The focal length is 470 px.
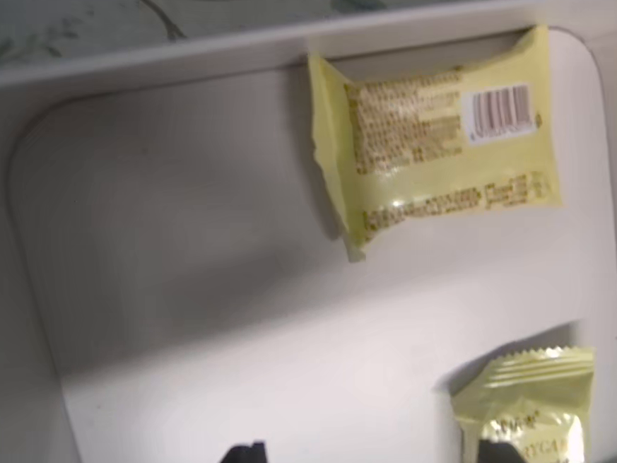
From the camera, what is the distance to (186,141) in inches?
5.30

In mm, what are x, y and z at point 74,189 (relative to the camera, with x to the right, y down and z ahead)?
(-60, -11, 132)

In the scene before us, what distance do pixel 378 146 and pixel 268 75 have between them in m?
0.038

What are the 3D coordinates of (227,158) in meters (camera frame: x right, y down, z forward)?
(-0.022, -0.020, 0.137)

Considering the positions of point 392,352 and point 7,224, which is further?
point 392,352

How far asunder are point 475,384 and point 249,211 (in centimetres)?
9.2

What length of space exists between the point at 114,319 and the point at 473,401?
0.112m

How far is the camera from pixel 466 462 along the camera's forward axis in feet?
0.535

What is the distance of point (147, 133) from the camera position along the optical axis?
133mm

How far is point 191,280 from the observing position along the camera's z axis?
14.0 centimetres

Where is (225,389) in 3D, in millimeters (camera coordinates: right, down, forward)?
(-23, 43, 147)

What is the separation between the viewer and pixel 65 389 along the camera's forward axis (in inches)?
5.54

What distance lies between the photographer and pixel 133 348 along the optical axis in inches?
5.53

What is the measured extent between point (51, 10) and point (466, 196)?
0.390 feet

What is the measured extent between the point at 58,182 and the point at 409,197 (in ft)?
0.304

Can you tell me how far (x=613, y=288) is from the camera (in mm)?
167

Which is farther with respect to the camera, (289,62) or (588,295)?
(588,295)

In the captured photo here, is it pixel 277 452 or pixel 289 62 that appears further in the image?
pixel 277 452

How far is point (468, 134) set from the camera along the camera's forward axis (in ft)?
0.427

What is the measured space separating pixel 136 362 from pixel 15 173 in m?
0.056

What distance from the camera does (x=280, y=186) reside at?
0.460 ft
